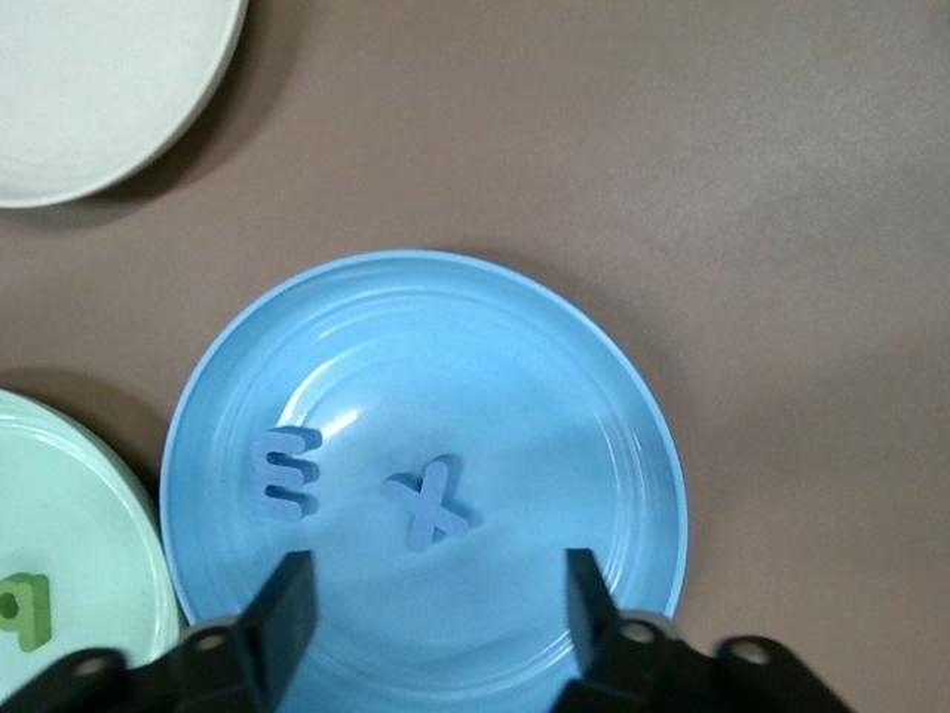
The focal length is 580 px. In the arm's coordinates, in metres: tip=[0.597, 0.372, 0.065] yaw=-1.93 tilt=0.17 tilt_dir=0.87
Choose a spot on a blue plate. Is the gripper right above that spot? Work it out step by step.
Blue plate: pixel (410, 416)
Spot straight below the gripper: (470, 510)
Gap right in the picture ≈ -0.023 m
Gap up in the picture ≈ 0.035 m
Picture right, in the arm's axes = (cos(yaw), sin(yaw)) = (cos(-1.93), sin(-1.93)) = (-0.352, -0.936)
Picture up, in the arm's axes = (-sin(yaw), cos(yaw)) = (0.936, -0.352)
Move = gap right × picture right + gap up × picture up = -0.023 × (-0.352, -0.936) + 0.035 × (0.936, -0.352) = (0.041, 0.009) m
New position = tip + move = (0.597, 0.372) + (0.041, 0.009) = (0.638, 0.381) m
Distance to move = √(0.041² + 0.009²) = 0.042 m
Lined up (within 0.02 m)? 0.042 ≥ 0.02, so no
